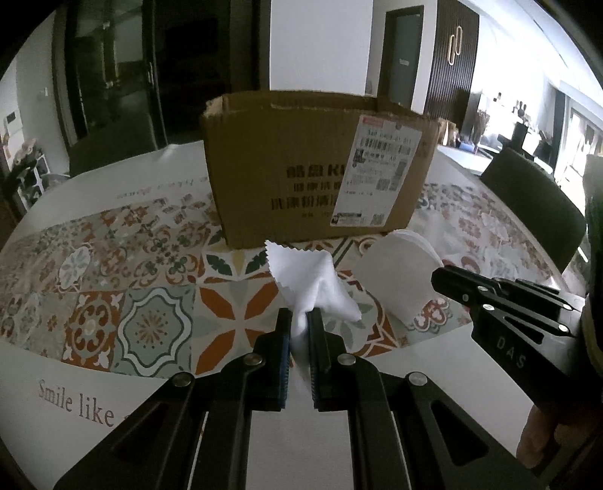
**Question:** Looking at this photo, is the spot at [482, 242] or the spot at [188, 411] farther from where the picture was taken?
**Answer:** The spot at [482, 242] is farther.

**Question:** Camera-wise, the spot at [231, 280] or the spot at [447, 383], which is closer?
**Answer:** the spot at [447, 383]

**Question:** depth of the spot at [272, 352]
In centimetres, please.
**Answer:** The spot at [272, 352] sits about 8.3 centimeters away.

